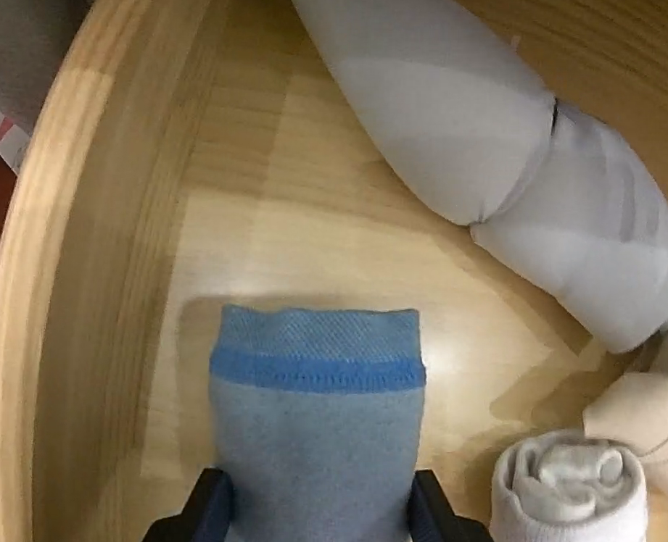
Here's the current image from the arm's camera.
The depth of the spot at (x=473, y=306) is 0.15 m.
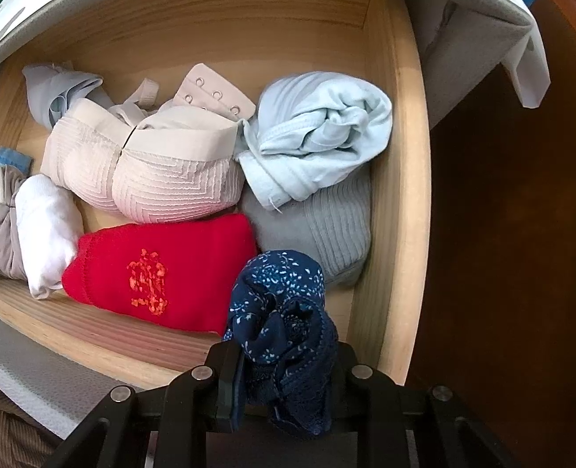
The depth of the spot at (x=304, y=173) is 0.12 m.
